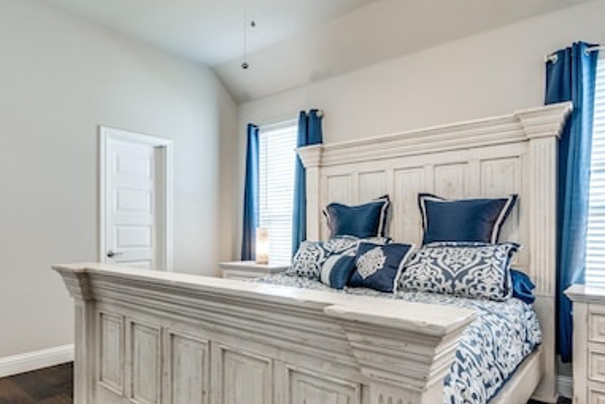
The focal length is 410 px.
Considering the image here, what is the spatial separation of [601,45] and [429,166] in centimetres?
129

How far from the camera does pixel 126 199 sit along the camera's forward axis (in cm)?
402

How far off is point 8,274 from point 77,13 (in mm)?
2261

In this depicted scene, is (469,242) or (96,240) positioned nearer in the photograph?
(469,242)

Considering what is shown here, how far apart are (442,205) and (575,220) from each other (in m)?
0.83

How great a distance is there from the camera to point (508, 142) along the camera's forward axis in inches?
114

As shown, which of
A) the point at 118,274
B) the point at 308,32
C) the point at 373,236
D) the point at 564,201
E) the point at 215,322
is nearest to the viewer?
the point at 215,322

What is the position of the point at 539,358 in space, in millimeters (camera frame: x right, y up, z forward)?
(1509, -1005, 2503)

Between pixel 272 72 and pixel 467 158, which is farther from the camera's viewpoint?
pixel 272 72

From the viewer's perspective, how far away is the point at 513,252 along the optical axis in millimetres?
2581

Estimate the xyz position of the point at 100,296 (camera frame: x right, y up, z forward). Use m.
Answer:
(-1.08, -0.52, 2.15)

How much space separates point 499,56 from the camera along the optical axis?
313 centimetres

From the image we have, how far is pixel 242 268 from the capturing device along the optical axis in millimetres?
3864

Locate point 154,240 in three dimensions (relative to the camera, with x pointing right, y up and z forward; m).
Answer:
(-1.56, -0.43, 4.28)

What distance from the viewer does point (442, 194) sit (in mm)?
3163

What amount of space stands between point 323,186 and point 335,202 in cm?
23

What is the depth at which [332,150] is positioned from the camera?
3.82 meters

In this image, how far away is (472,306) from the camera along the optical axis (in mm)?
2159

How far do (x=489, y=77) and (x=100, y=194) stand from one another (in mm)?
3430

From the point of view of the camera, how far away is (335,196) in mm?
3776

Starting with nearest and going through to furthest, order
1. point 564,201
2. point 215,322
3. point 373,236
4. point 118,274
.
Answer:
point 215,322 → point 118,274 → point 564,201 → point 373,236

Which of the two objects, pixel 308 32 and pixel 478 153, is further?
pixel 308 32

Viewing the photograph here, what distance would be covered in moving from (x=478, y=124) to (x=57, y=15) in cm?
353
